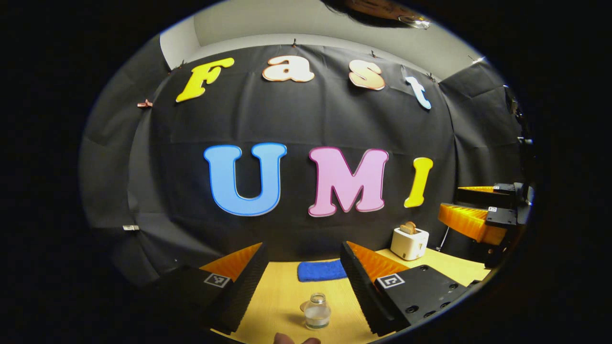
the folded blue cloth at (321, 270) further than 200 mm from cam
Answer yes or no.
yes
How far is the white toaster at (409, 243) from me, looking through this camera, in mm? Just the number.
530
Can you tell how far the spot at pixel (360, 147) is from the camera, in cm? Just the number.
59.1
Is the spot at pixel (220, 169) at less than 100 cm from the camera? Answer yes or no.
yes
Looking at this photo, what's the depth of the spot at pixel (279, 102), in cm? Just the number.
56.0
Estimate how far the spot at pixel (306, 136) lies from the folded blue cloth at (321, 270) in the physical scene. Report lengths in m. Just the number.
0.657
